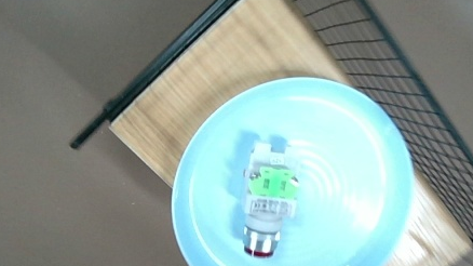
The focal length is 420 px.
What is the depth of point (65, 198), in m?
0.450
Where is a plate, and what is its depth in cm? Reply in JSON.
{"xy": [345, 230], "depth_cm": 33.2}
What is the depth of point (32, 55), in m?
0.404
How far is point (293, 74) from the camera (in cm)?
29.7
